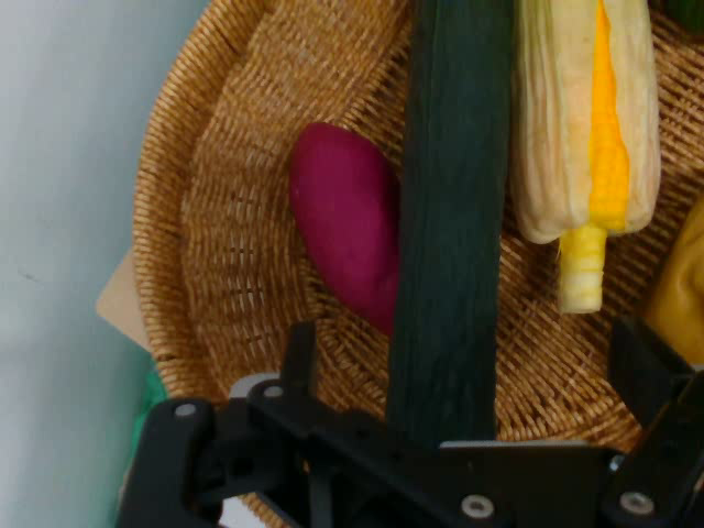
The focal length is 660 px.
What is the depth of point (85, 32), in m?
0.448
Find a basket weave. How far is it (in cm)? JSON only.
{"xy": [220, 241], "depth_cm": 29.0}
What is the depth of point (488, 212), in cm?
23.3
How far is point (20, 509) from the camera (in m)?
0.490
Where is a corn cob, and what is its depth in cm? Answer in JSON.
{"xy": [590, 143], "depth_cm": 23.7}
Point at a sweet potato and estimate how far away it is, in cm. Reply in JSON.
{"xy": [347, 237], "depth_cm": 25.4}
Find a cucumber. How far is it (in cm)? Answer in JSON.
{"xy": [451, 254], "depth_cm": 22.4}
